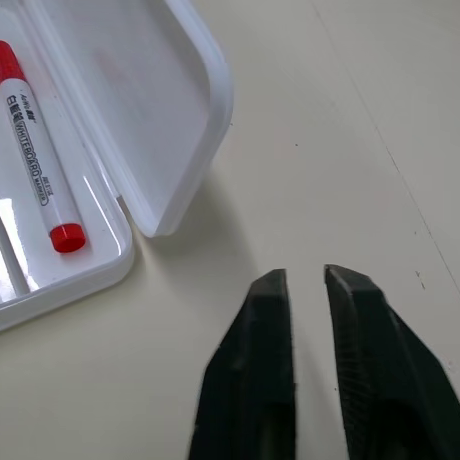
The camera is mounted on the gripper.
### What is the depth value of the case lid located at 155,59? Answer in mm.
Approximately 137 mm

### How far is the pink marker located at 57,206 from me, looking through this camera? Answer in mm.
Approximately 171 mm

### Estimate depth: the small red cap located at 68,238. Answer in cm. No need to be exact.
Approximately 17 cm

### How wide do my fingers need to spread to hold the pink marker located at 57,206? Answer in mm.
Approximately 14 mm

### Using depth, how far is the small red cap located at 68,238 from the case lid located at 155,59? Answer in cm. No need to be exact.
Approximately 8 cm

